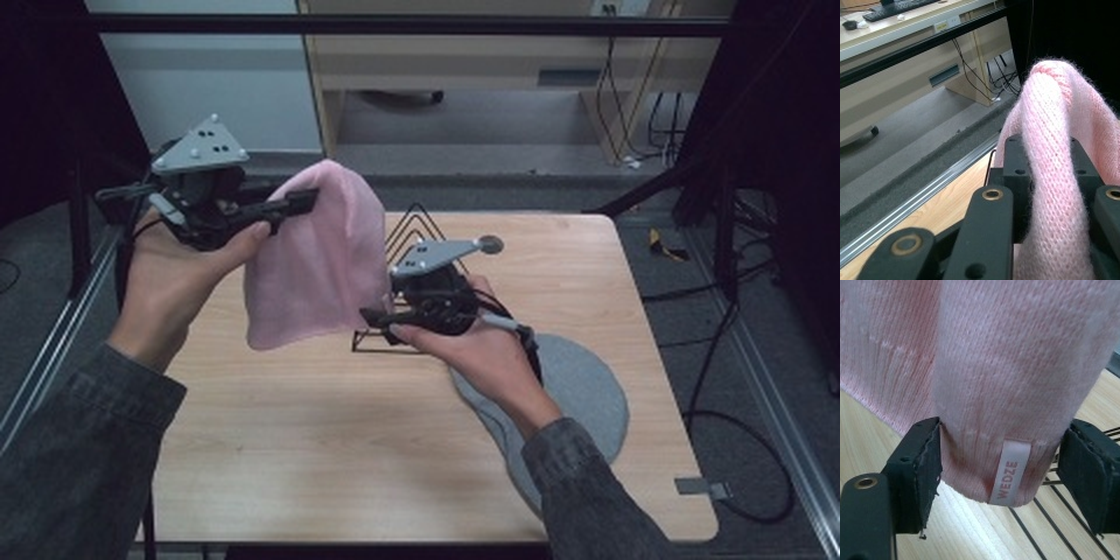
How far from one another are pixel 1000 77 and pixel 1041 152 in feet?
7.298

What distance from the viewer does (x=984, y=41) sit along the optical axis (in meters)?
1.687

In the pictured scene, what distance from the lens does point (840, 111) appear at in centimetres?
131.2

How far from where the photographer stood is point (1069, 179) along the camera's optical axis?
0.255ft

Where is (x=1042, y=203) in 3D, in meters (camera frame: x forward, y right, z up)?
(0.077, 0.020, -0.020)

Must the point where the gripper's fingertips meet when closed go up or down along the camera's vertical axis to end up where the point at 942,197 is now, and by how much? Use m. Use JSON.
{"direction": "down", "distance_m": 0.120}

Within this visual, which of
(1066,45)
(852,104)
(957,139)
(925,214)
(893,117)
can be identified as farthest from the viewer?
(893,117)

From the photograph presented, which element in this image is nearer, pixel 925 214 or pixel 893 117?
pixel 925 214

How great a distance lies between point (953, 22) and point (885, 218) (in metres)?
1.115

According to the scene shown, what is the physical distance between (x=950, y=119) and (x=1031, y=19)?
0.884m

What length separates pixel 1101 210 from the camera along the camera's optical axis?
0.064m

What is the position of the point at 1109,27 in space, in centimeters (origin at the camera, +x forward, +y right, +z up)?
(118.4, 64.4, 56.5)

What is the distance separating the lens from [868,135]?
193.8 centimetres

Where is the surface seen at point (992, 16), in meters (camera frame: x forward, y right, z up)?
(1.260, 0.064, 0.616)

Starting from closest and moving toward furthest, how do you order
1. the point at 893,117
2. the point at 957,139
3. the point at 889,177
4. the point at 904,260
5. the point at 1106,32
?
the point at 904,260, the point at 1106,32, the point at 889,177, the point at 957,139, the point at 893,117

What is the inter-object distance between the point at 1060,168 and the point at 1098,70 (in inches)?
59.85

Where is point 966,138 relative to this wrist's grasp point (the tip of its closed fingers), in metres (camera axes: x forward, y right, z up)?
(1.572, -0.106, 0.018)

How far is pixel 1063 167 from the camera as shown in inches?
3.14

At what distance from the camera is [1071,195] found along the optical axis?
2.97 inches

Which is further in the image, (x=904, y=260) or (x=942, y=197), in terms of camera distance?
(x=942, y=197)

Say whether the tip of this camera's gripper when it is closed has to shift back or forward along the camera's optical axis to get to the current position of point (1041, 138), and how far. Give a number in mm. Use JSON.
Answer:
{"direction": "back", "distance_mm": 24}

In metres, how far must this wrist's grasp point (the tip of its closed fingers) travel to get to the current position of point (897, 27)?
1.374

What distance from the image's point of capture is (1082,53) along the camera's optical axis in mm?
1390

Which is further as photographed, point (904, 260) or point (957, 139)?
point (957, 139)

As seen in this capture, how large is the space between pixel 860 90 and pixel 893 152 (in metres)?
0.518

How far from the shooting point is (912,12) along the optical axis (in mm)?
1426

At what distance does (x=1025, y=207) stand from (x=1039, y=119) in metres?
0.031
